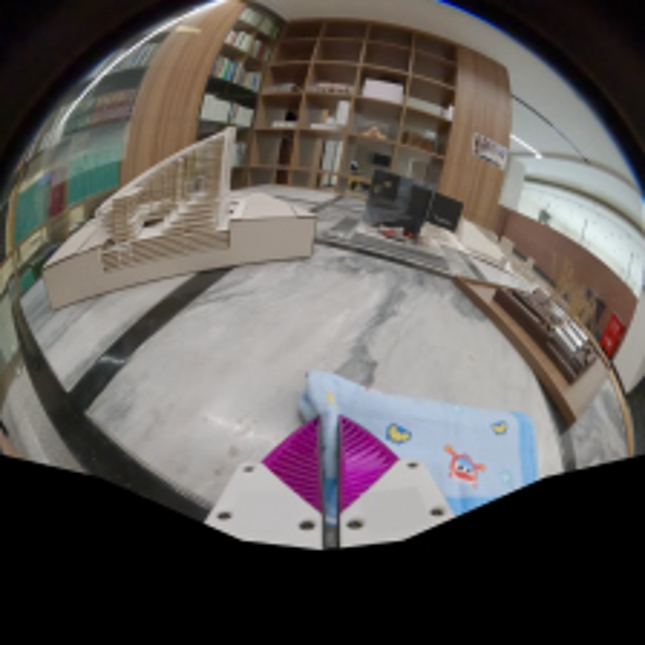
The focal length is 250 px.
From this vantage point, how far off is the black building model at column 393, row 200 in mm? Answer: 750 millimeters
